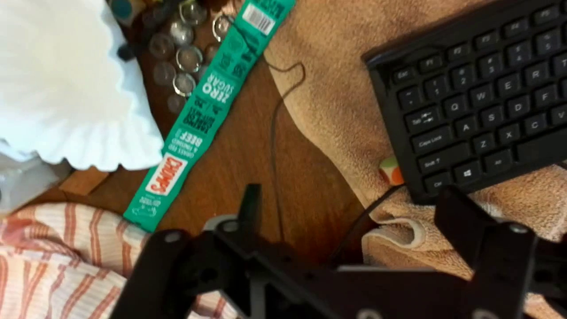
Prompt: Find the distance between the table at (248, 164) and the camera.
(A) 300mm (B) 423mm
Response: A

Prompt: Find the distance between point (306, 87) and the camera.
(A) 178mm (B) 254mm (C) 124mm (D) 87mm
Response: B

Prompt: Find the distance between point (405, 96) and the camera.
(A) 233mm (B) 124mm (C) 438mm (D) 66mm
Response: A

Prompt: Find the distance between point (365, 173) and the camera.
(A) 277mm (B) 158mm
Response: A

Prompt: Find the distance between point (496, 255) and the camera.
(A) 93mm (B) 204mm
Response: A

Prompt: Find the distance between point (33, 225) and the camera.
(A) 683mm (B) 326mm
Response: B

